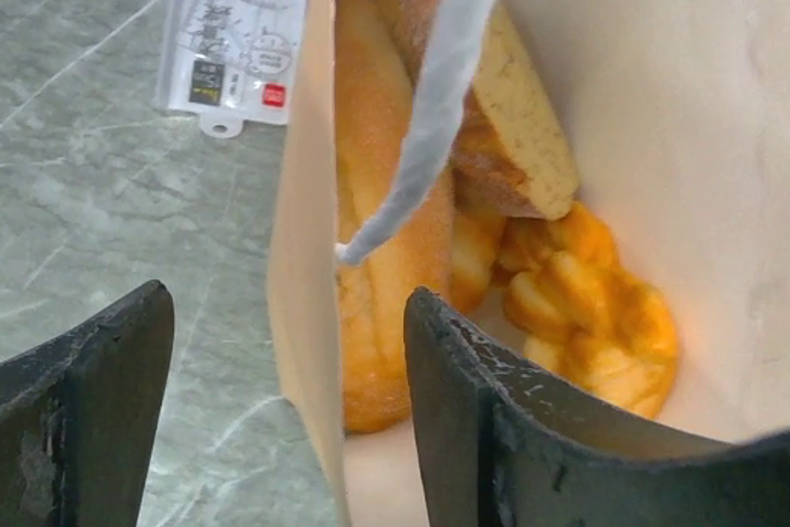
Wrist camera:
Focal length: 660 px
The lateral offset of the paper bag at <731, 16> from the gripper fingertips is 13.7 cm right.
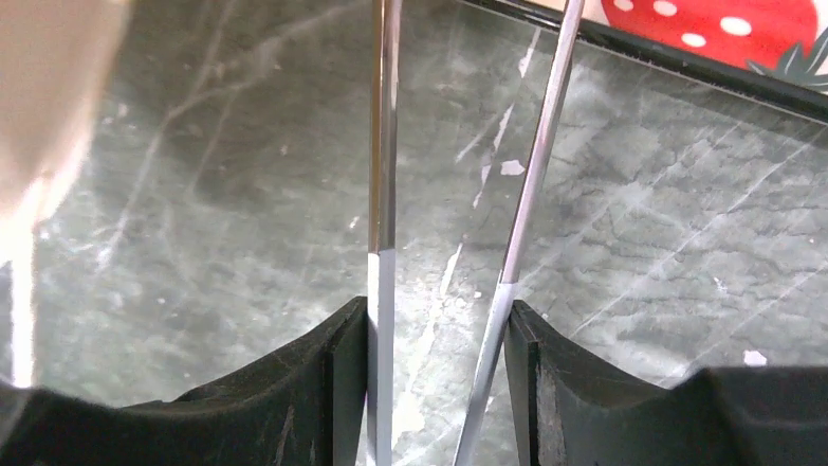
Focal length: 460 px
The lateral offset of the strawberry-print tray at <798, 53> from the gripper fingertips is 11.1 cm right.
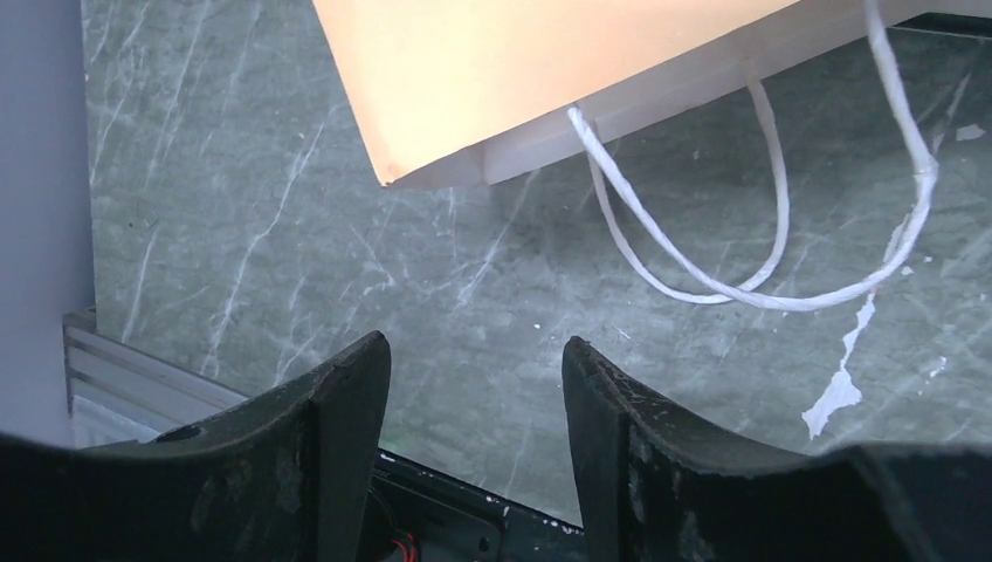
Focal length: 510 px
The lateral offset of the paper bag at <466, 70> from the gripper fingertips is 0.3 cm left.
